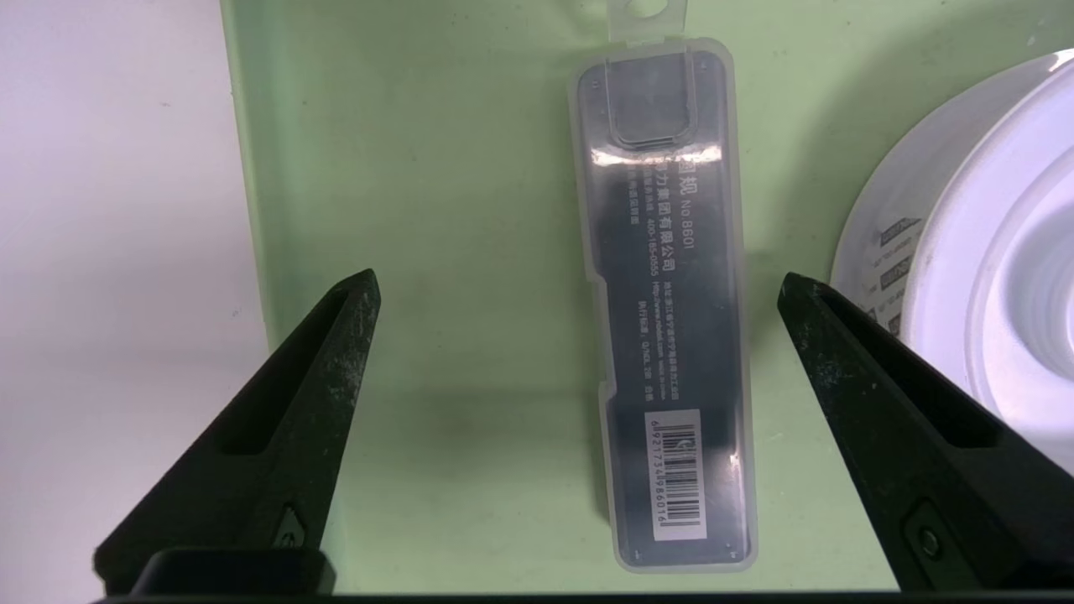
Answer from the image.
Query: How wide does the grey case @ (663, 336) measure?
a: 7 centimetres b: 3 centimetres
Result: b
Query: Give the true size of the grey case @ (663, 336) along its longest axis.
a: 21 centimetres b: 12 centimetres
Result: b
